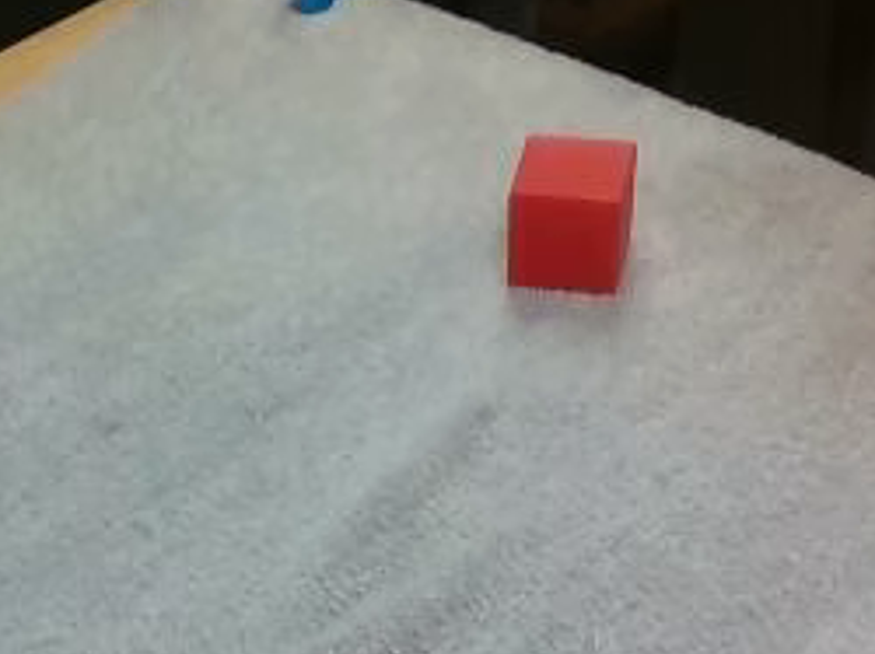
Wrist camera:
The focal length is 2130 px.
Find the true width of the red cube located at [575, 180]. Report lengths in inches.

That'd be about 1.4 inches.

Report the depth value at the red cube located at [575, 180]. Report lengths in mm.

The camera is 652 millimetres from the red cube located at [575, 180].

